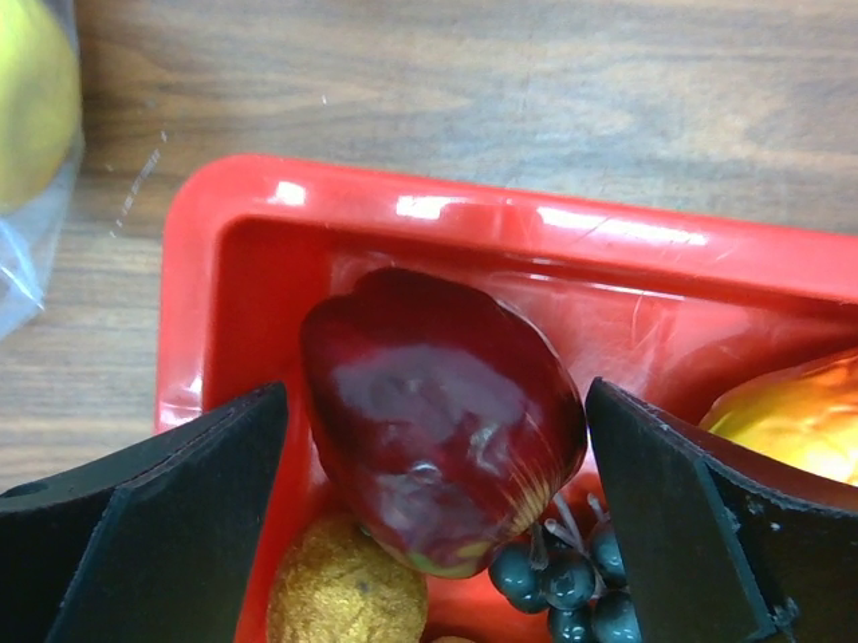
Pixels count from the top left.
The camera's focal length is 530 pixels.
The forward offset of the red tray at [402, 201] from the gripper's fingertips along the gripper's axis is 0.5 in.
The distance separating the golden fruit at [349, 590] from the fingertips is 2.8 in.
Distance from the fingertips to the dark red apple at [441, 415]: 1.1 in.
Seen from the wrist camera, the red tray at [402, 201] is offset from the fingertips by 0.3 in to the left.
